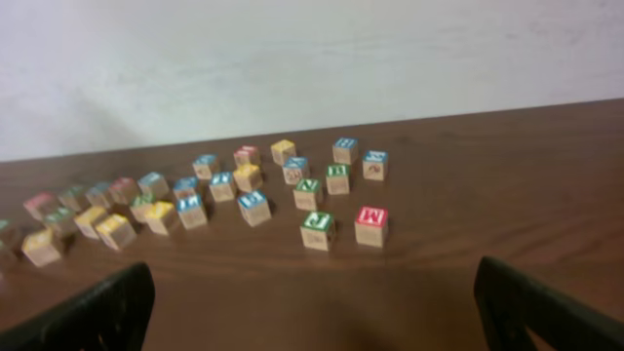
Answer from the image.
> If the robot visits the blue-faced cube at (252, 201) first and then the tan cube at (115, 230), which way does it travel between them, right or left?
left
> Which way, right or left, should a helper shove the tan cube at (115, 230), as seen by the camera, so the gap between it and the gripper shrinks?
right
